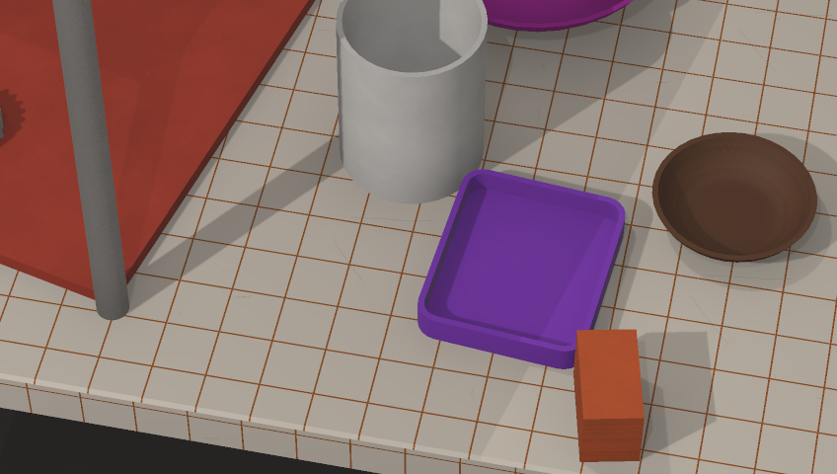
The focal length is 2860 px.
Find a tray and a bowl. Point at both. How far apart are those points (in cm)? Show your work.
Tray: at (520, 268), depth ≈ 145.9 cm
Bowl: at (734, 197), depth ≈ 148.7 cm
Difference across the image ≈ 11.8 cm
Depth difference = 148.7 - 145.9 = 2.8 cm
Total distance = sqrt(difference across the image^2 + depth difference^2) = sqrt(11.8^2 + 2.8^2) = 12.1 cm
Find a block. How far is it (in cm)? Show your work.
Location: (608, 395)
Opposite edges: (604, 330), (613, 460)
Span in the image = sqrt((613 - 604)^2 + (460 - 330)^2) = 130 px
True span ≈ 6.3 cm
Depth = focal length * true span / span in the image = 2860 * 6.3 / 130 = 138.6 cm
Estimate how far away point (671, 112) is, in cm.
152.9
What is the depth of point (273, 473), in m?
2.236
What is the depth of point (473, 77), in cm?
143.5
